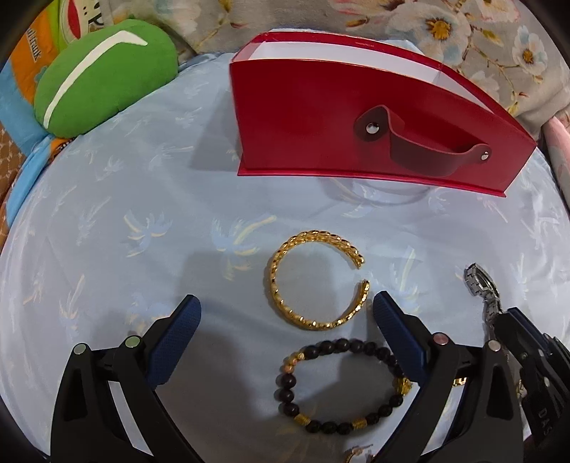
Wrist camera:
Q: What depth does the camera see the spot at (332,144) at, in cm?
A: 14.9 cm
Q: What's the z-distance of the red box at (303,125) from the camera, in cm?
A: 13.7 cm
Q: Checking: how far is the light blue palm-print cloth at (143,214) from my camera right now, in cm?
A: 15.0 cm
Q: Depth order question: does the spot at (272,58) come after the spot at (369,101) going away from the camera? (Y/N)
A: Y
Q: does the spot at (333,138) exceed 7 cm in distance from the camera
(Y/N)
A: Y
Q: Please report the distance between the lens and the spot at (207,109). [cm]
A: 24.4 cm
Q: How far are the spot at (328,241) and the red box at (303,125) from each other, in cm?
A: 8.0 cm
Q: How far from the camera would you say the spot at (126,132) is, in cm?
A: 23.1 cm
